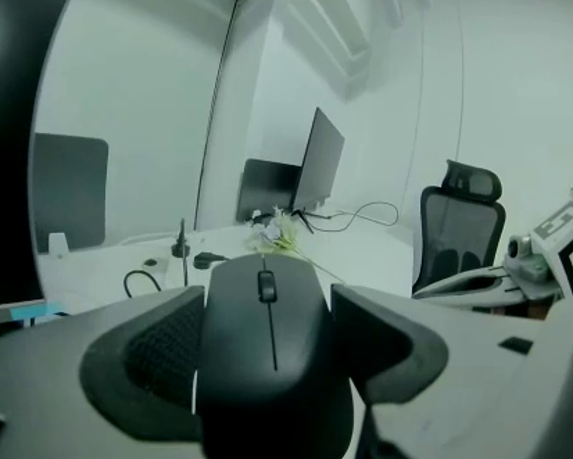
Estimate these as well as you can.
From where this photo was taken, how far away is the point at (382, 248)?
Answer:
33.4 inches
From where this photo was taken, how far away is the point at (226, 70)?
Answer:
26.7 inches
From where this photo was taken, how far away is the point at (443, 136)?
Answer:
45.5 inches
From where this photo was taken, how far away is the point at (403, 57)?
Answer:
43.8 inches
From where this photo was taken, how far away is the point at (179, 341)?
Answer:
2.8 inches
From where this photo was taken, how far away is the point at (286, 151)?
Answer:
38.5 inches
